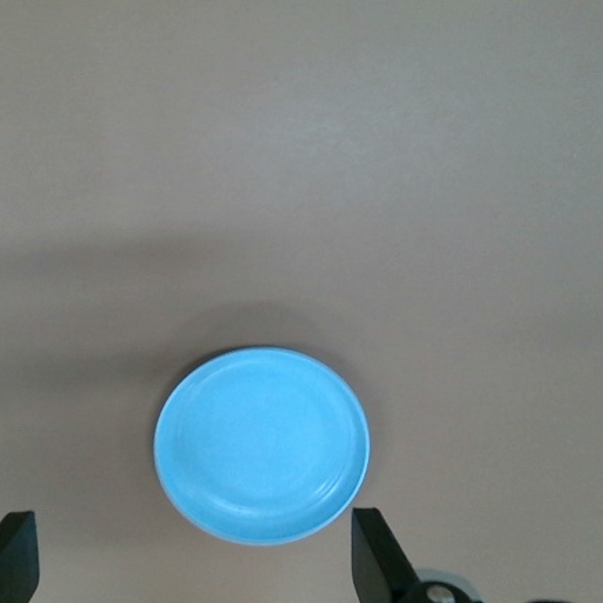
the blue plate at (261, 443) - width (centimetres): 19.7
